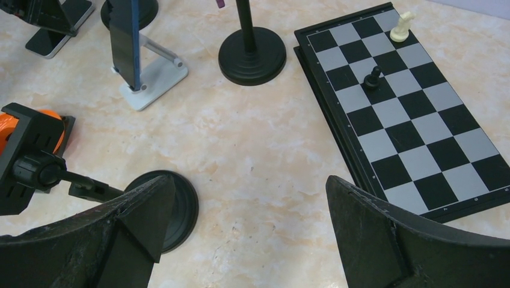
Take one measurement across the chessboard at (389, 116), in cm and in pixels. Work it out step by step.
Actual size ≈ 31.6 cm
Opposite edges: (323, 23), (462, 217)
Size in pixels = √((462 − 323)² + (217 − 23)²) = 239 px
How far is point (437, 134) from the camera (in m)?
0.315
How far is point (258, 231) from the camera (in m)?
0.332
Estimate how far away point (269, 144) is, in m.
0.375
